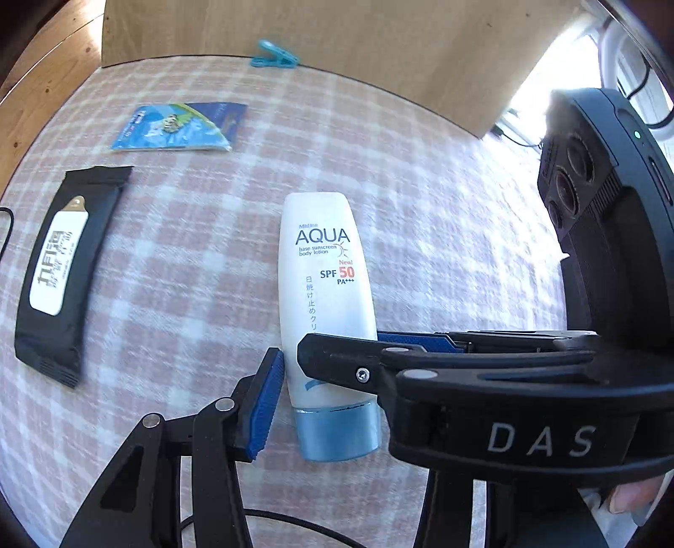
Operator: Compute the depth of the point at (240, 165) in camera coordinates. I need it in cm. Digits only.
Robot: 12.2
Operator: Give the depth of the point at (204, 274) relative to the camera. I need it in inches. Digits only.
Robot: 4.1
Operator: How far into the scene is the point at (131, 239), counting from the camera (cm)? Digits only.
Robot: 9.5
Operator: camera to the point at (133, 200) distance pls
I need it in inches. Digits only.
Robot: 3.9
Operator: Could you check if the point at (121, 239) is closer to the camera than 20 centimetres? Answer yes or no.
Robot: yes
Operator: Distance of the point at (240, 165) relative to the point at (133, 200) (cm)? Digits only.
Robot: 6.2
